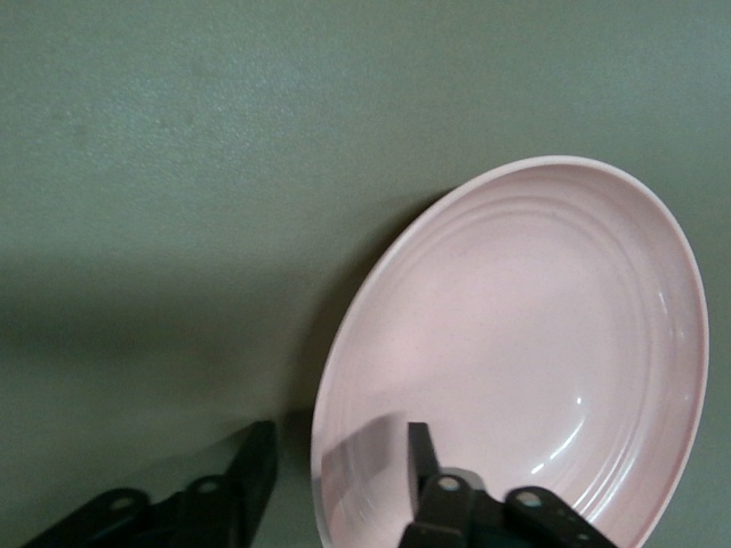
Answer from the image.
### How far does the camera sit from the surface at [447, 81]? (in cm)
Approximately 16.5 cm.

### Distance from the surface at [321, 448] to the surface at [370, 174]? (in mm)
Approximately 92 mm.

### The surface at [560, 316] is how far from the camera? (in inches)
Approximately 7.8 in.

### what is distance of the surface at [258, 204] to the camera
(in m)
Approximately 0.142 m.

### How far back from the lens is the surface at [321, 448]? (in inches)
Approximately 5.1 in.

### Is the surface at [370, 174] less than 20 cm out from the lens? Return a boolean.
True

